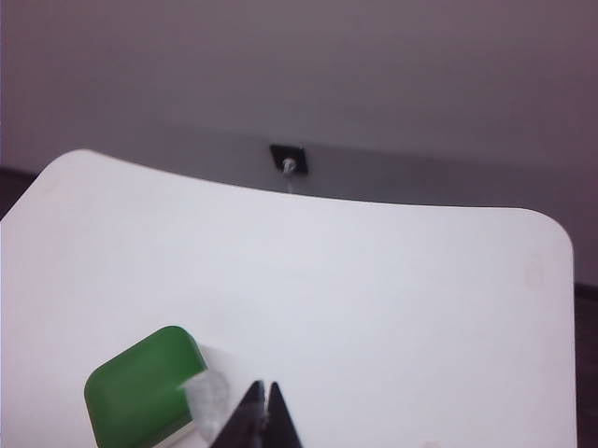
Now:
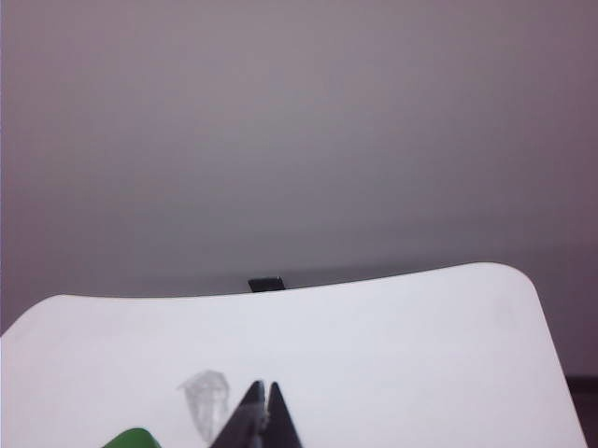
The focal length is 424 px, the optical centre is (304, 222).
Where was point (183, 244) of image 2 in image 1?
[203, 97]
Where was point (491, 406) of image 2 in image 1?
[498, 361]
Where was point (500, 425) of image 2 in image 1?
[502, 380]
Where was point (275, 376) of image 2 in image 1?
[299, 289]
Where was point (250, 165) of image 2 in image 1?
[287, 25]
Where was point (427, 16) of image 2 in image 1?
out of view
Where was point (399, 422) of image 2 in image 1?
[410, 358]
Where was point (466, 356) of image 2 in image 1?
[486, 307]
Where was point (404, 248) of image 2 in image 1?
[435, 144]
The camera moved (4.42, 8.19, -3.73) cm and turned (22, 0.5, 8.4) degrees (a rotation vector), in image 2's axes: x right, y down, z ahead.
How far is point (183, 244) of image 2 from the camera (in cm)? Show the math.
Same point in image 1: (203, 97)
Lens distortion: small
Corrected for the turn = (203, 97) rotated by (-22, -0.5, -8.4) degrees = (197, 279)
Disparity in y = 279 - 244 = 35 px
Pixels from centre = 279 - 222 = 57 px
Depth = (focal length * move down - pixels from centre * move ahead) / disparity = (424 * 8.19 - 57 * (-3.73)) / 35 = (3472.56 - (-212.61)) / 35 = 3685.17 / 35 = 105.3 cm
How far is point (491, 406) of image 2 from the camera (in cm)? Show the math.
Same point in image 1: (498, 361)
Lens distortion: small
Corrected for the turn = (498, 361) rotated by (-22, -0.5, -8.4) degrees = (572, 537)
Disparity in y = 537 - 406 = 131 px
Pixels from centre = 537 - 222 = 315 px
Depth = (focal length * move down - pixels from centre * move ahead) / disparity = (424 * 8.19 - 315 * (-3.73)) / 131 = (3472.56 - (-1174.95)) / 131 = 4647.51 / 131 = 35.5 cm
